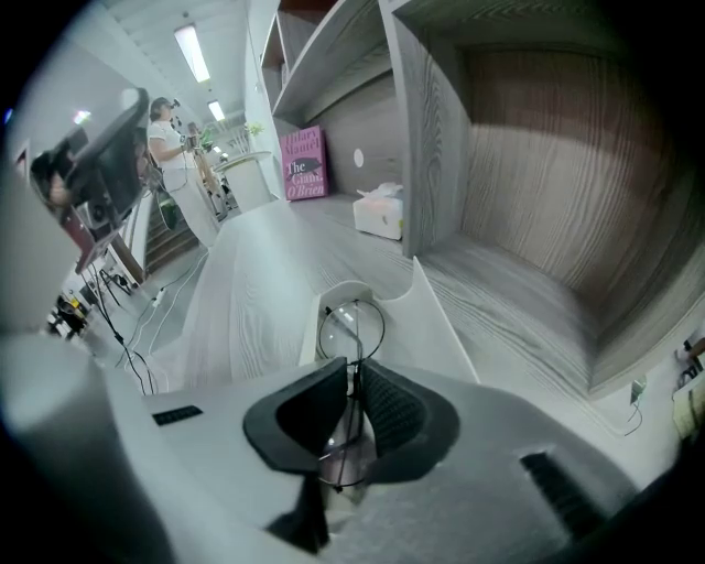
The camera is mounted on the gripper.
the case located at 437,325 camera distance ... 13.4 cm
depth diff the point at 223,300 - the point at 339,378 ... 11.1 cm
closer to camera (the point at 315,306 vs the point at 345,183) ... the point at 315,306
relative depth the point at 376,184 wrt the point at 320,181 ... -12.4 cm
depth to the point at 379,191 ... 27.8 cm
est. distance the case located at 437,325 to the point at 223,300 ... 27.4 cm
